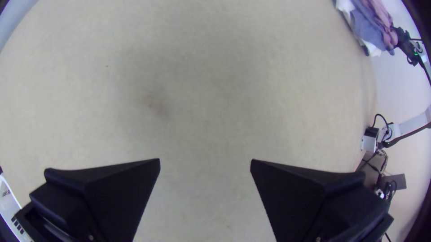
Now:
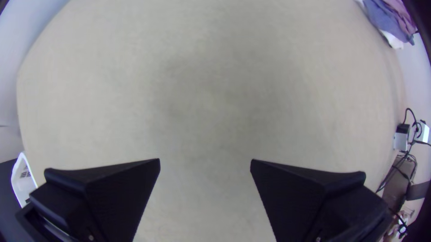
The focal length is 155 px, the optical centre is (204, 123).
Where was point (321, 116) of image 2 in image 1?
[292, 135]
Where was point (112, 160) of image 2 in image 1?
hidden
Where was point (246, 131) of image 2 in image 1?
[223, 156]
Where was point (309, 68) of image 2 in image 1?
[284, 91]
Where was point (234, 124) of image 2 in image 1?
[212, 150]
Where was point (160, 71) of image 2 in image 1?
[137, 100]
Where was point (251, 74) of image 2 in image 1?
[229, 102]
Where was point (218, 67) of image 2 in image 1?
[197, 96]
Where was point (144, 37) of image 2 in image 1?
[117, 59]
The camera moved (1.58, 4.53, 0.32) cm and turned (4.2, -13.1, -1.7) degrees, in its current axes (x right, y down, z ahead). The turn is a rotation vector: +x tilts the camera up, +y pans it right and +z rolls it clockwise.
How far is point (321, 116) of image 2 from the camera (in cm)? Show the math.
Same point in image 1: (292, 135)
Lens distortion: too large to triangulate
Estimated depth ≈ 16.7 cm
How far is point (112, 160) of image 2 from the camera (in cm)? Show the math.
Same point in image 1: hidden, so can't triangulate
Estimated depth ≈ 17.1 cm
